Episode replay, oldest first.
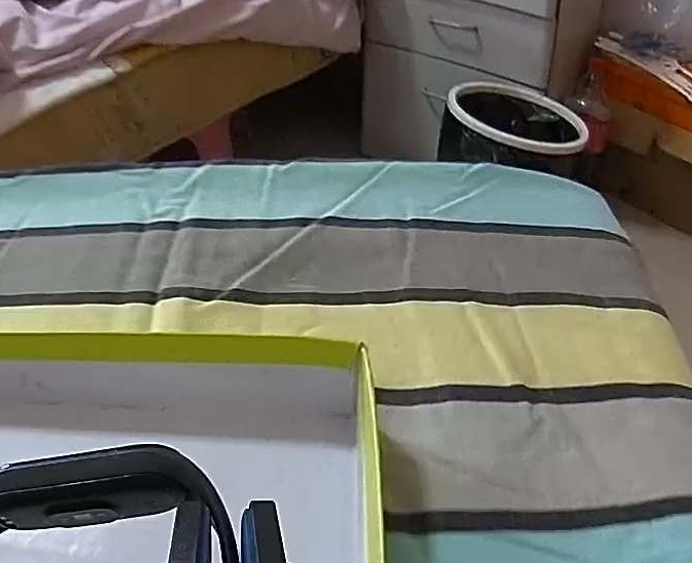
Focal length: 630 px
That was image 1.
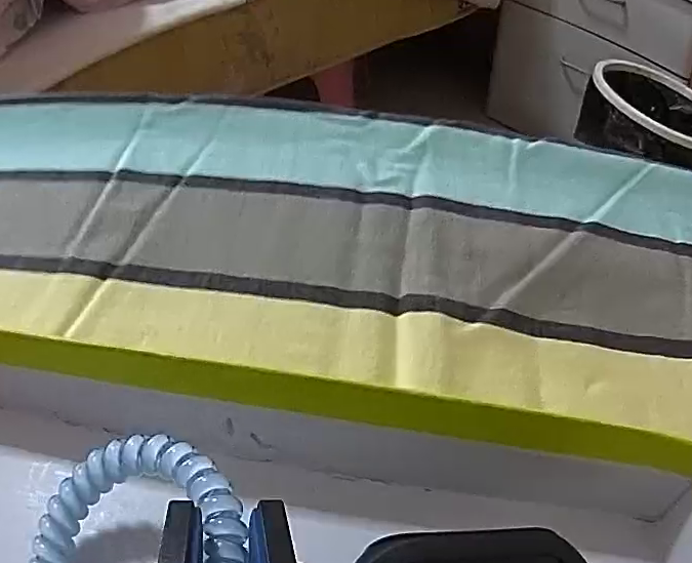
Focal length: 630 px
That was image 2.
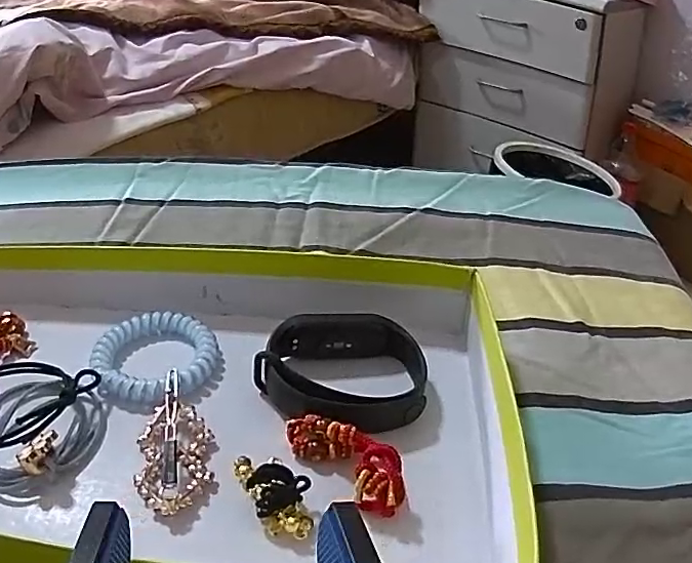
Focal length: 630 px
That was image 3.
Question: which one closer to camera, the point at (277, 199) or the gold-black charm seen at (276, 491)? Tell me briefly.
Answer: Looks like the gold-black charm seen at (276, 491).

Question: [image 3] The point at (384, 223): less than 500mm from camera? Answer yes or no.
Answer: yes

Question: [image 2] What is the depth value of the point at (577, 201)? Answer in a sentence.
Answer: The camera is 238mm from the point at (577, 201).

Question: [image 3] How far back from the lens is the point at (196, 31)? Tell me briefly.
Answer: About 1006mm from the camera.

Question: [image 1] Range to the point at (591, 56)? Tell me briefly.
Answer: 1204mm or so.

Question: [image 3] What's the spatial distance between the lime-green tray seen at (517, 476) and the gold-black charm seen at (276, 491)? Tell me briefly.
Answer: Around 76mm.

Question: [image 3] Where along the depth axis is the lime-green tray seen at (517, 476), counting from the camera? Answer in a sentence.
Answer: The camera is 185mm from the lime-green tray seen at (517, 476).

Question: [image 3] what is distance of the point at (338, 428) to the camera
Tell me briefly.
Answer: Looks like 215mm.

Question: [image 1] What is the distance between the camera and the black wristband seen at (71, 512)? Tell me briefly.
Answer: Close to 114mm.

